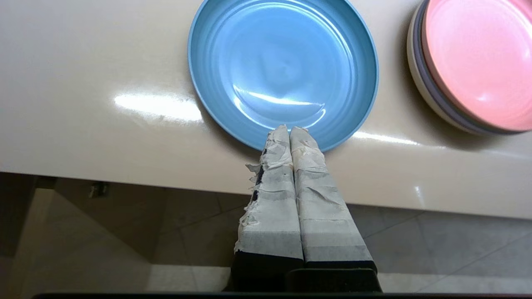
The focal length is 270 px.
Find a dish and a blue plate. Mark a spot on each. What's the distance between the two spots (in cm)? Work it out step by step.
Dish: pixel (477, 46), depth ≈ 33.2 cm
Blue plate: pixel (283, 64), depth ≈ 29.3 cm
Offset across the image ≈ 24.7 cm
Depth offset = 33.2 - 29.3 = 3.9 cm
Straight-line distance = sqrt(offset across the image^2 + depth offset^2) = sqrt(24.7^2 + 3.9^2) = 25.0 cm
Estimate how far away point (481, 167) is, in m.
0.342
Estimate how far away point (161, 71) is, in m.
0.265
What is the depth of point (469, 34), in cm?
33.0
